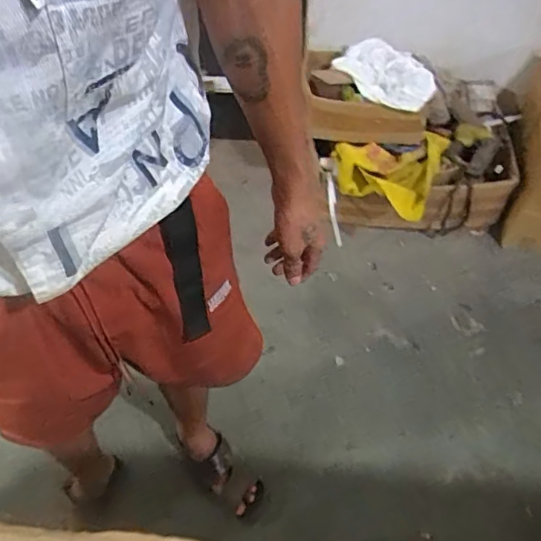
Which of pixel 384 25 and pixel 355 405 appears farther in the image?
pixel 384 25

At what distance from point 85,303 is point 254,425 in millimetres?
809

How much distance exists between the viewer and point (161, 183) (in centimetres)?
46.9

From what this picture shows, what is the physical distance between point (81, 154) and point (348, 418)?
3.424 feet

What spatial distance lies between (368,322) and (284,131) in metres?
0.93

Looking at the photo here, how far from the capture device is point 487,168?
1349 mm

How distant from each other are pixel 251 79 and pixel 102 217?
17.7 cm

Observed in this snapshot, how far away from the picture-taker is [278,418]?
49.77 inches

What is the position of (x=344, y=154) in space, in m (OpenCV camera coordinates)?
(0.186, -0.291, 1.297)

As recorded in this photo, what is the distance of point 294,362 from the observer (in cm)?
133.0

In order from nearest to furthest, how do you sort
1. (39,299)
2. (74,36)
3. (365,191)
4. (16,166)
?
1. (74,36)
2. (16,166)
3. (39,299)
4. (365,191)

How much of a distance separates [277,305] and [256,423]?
0.32 metres

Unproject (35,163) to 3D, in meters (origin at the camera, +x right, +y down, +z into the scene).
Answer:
(-0.133, -0.061, 0.291)

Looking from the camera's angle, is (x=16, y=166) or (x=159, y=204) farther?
(x=159, y=204)

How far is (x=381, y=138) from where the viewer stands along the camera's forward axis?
4.198 feet

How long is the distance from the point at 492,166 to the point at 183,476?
1113 mm

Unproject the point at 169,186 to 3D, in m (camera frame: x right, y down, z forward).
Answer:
(-0.093, -0.078, 0.477)

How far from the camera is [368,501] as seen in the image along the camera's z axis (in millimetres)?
1129

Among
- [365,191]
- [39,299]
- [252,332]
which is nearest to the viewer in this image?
[39,299]

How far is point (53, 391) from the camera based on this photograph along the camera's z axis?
2.002 feet

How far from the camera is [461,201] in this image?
1.38 m

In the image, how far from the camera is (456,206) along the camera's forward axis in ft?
4.57

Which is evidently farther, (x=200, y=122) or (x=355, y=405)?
(x=355, y=405)
